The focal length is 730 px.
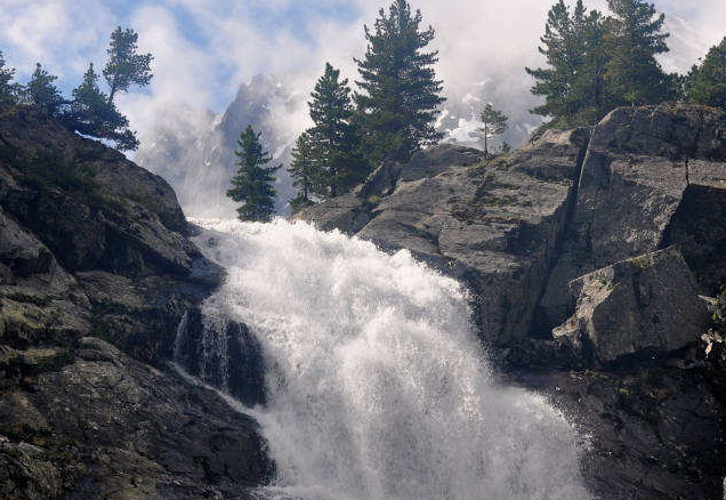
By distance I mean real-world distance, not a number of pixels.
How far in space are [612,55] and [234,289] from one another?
38.8 m

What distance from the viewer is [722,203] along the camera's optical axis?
146 ft

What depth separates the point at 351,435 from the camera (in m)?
35.0

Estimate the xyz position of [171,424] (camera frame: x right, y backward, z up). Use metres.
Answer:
(-8.05, -31.98, -7.49)

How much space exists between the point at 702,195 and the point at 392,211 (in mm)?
22518

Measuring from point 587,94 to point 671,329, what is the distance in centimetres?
3100

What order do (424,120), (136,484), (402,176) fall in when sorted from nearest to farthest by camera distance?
(136,484)
(402,176)
(424,120)

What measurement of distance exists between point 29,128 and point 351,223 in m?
23.2

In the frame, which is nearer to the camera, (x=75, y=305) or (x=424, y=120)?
(x=75, y=305)

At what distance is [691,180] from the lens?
45847 millimetres

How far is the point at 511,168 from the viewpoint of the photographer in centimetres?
5547

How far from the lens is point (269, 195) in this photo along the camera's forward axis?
245 feet

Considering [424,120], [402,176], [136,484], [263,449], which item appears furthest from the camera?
[424,120]

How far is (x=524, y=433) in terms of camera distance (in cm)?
3612

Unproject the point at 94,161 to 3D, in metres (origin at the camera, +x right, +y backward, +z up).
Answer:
(-19.22, -56.87, 6.23)

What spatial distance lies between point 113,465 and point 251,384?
36.5 feet

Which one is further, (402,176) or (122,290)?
(402,176)

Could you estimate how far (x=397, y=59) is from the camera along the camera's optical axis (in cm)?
7830

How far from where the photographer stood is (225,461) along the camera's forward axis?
3117cm

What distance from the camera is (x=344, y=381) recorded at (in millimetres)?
37868

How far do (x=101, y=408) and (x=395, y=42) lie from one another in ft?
188

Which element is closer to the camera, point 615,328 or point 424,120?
point 615,328

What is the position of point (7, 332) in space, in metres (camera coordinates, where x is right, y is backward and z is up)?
(-14.82, -32.79, -3.60)
